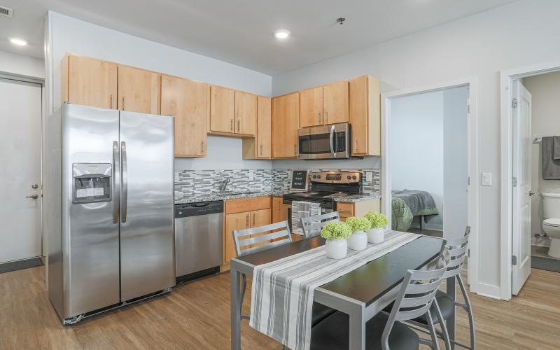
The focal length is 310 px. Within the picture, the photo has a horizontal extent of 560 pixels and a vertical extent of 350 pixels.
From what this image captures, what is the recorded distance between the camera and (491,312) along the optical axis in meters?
2.62

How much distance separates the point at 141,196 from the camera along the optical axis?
2.82m

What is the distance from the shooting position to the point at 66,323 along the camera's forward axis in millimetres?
2463

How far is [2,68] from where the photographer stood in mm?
3846

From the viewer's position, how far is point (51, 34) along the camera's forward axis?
2.91m

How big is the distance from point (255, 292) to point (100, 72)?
8.85 ft

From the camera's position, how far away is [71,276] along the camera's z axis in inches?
96.8

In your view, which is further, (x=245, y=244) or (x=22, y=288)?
(x=22, y=288)

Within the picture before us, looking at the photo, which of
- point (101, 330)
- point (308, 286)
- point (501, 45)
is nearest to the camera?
point (308, 286)

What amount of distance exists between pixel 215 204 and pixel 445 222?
2968mm

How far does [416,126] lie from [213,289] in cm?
509

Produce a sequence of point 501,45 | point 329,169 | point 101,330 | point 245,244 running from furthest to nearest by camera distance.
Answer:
point 329,169
point 501,45
point 101,330
point 245,244

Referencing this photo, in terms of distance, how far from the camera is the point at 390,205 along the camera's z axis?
3.79m

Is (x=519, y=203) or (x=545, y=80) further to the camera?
(x=545, y=80)

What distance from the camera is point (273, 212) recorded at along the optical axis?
419cm

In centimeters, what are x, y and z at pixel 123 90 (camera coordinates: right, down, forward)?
(-159, -86, 311)

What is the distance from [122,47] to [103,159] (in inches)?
61.0

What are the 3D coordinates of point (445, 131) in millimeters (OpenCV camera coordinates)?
(2163, -572, 3988)

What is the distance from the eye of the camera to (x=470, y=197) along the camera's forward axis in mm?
3076

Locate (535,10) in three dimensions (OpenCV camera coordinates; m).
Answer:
(2.27, -1.45, 2.70)

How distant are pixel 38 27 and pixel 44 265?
9.35 feet

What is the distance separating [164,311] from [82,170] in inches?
54.7

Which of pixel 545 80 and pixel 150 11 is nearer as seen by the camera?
pixel 150 11
